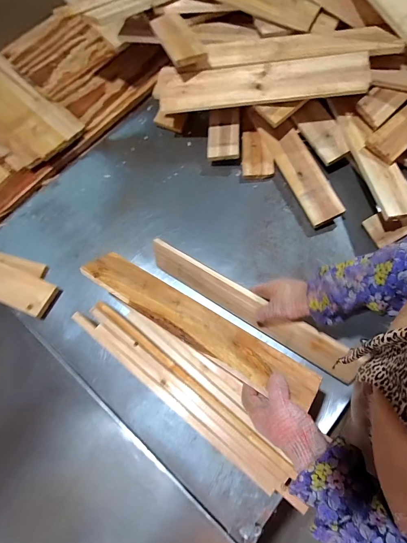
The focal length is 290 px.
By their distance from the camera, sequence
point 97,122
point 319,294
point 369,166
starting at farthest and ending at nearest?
point 97,122, point 369,166, point 319,294

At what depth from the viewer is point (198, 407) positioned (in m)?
0.51

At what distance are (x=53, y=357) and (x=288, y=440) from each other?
54.5 centimetres

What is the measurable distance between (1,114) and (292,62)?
0.73 m

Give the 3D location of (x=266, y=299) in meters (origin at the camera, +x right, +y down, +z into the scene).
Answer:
(0.128, 0.058, 0.556)

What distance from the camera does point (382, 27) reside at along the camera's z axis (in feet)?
2.20

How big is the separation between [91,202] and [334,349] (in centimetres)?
68.1

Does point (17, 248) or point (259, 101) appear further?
point (17, 248)

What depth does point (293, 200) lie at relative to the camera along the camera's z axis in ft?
2.37

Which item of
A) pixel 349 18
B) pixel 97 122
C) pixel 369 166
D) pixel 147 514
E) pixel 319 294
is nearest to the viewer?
pixel 319 294

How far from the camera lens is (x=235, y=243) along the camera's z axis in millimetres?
718

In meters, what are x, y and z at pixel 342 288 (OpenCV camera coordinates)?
(0.230, 0.029, 0.444)

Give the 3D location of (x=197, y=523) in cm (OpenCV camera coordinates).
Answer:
(-0.7, 46.4, 49.9)

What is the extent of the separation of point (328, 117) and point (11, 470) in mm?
1033

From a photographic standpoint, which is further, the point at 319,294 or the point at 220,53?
the point at 220,53

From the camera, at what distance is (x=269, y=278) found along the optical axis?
0.66 meters

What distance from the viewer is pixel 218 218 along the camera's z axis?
2.482 feet

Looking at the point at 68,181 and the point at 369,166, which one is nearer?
the point at 369,166

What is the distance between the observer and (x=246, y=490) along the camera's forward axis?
0.50 m

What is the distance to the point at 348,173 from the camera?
720 millimetres

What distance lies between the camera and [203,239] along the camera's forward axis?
739 mm

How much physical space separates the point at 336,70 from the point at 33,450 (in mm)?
1016

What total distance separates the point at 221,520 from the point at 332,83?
92.3 centimetres
